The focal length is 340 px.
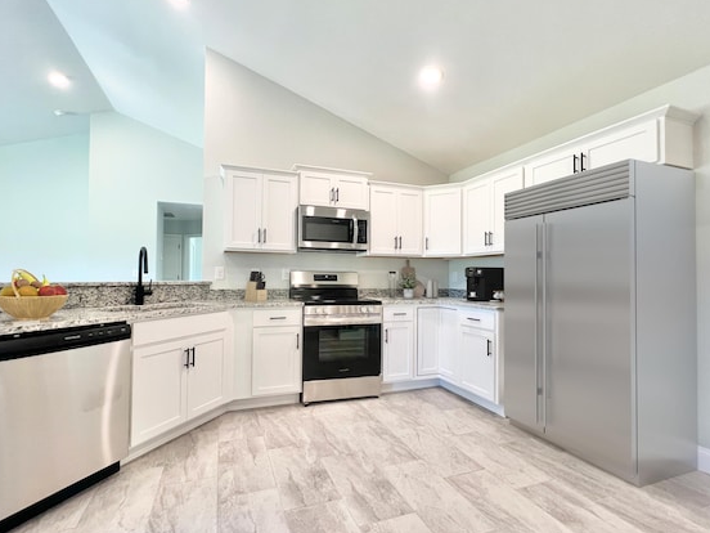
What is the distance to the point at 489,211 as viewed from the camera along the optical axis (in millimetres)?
3445

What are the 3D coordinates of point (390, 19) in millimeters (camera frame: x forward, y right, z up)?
(2547, 248, 1822)

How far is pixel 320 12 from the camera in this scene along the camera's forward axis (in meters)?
2.62

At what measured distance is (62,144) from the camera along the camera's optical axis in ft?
18.0

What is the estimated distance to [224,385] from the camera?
2.75 m

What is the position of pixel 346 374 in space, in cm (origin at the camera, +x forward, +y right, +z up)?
(318, -9, -102)

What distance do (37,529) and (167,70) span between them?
14.0 ft

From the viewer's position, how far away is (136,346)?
2024 mm

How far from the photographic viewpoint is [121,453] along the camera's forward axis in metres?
1.89

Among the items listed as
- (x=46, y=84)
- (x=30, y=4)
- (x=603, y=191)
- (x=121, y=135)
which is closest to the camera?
(x=603, y=191)

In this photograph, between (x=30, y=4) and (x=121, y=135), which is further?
(x=121, y=135)

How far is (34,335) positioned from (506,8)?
3281mm

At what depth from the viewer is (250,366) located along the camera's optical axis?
9.58 feet

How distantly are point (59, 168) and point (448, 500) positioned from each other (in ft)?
23.7

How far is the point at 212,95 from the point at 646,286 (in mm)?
3910

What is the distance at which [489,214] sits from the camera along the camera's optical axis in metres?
3.45

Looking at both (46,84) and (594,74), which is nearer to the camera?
(594,74)

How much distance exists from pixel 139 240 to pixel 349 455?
4.73 metres

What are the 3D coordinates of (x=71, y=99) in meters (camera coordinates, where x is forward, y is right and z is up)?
(4.49, -3.97, 2.32)

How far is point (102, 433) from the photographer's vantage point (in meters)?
1.80

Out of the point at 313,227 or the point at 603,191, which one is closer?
the point at 603,191

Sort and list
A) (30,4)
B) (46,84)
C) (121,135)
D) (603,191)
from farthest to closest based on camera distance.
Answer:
(121,135) → (46,84) → (30,4) → (603,191)

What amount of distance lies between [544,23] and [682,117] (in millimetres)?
1043
